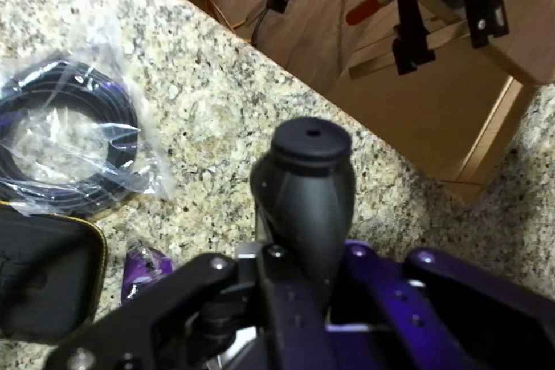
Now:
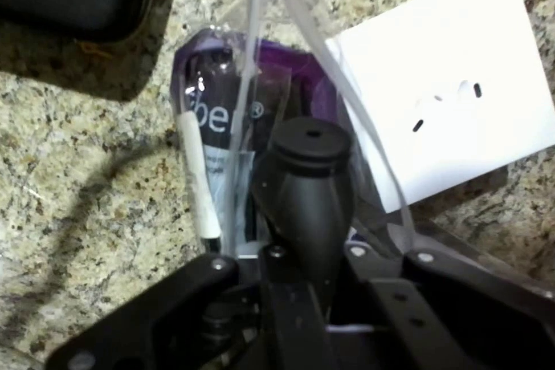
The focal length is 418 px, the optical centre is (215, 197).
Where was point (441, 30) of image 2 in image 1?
hidden
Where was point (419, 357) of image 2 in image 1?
on the gripper
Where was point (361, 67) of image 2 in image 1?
hidden
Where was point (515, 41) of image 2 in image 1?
hidden
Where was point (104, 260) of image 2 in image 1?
out of view
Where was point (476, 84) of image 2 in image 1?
hidden
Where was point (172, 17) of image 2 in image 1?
[103, 293]
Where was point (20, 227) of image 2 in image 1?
out of view
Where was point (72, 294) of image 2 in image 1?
out of view
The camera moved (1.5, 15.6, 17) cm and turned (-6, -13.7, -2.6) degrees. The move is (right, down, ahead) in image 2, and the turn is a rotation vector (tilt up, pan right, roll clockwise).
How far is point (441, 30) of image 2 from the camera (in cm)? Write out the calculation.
Same point in image 1: hidden, so can't triangulate
Depth by eye ≈ 21.4 cm
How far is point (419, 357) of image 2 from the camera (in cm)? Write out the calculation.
Same point in image 1: it moves with the camera, so can't triangulate
Depth by eye ≈ 7.7 cm
